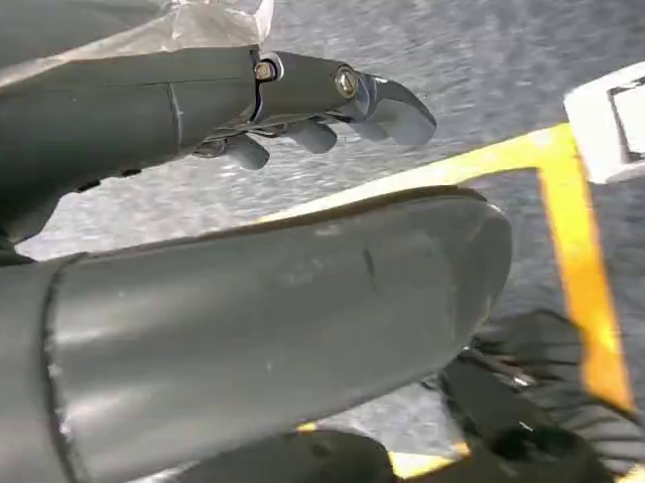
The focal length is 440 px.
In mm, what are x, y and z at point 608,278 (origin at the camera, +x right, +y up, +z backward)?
(304, -39, -477)

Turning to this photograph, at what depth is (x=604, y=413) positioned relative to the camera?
473 mm

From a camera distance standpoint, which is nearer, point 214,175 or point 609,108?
point 609,108

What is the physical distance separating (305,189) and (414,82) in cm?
19.8

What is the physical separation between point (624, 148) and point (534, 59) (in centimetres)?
12.8

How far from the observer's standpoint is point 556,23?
455 mm

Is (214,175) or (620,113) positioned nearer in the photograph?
(620,113)

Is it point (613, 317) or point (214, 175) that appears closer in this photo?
point (613, 317)

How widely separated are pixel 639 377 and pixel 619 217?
180 mm

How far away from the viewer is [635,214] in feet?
1.495

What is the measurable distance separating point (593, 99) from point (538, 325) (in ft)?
0.799

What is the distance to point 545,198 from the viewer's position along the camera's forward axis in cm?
48.2

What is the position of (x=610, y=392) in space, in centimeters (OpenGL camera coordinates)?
(32.2, -17.0, -50.0)

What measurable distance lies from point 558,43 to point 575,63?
27mm

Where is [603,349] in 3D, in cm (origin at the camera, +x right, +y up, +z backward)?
(31.0, -12.0, -49.4)

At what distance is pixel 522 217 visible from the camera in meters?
0.494

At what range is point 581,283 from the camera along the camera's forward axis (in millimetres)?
488

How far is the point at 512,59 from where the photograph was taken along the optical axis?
479mm

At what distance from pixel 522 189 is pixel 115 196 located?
2.151 ft

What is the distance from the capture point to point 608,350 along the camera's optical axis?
0.492 metres

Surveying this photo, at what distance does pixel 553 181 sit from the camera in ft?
1.562
